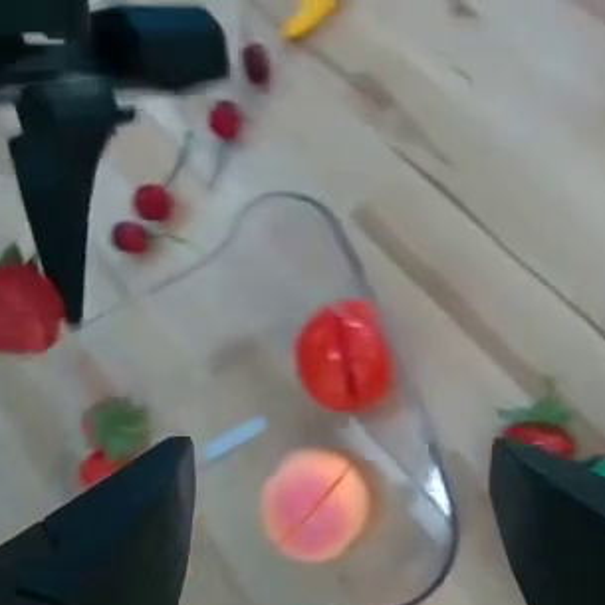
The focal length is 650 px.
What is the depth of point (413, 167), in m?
0.36
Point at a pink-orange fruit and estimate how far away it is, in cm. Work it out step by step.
Location: (312, 504)
Edges: (315, 449), (315, 562)
Apparent size = 562 - 449 = 113 px
Real size ~ 5.3 cm
Depth = focal length * real size / apparent size = 650 * 5.3 / 113 = 30.5 cm
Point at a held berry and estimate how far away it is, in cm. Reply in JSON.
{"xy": [16, 308], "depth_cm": 20.9}
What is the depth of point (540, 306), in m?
0.32
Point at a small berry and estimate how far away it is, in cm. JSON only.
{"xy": [108, 445], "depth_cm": 38.2}
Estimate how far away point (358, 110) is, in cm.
38.1
